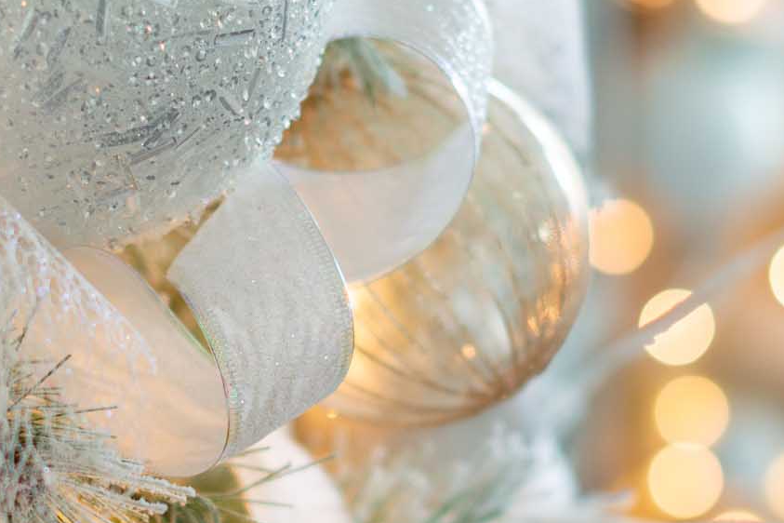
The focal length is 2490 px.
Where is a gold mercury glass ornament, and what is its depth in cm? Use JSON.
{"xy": [471, 268], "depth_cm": 70.1}
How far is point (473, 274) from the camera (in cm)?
70.0
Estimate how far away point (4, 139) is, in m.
0.556
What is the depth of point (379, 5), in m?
0.647
